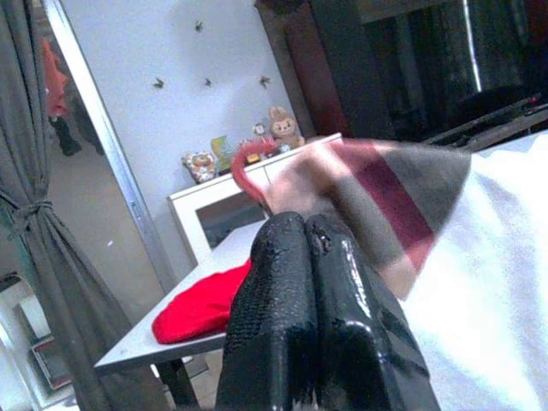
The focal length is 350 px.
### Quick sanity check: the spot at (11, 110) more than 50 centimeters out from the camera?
yes

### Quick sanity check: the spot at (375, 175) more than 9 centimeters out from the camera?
yes

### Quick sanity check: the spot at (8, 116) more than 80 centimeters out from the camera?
yes

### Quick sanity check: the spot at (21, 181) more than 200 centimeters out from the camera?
no

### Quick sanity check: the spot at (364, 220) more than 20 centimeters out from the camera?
no

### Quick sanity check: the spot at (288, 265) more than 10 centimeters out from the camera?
no

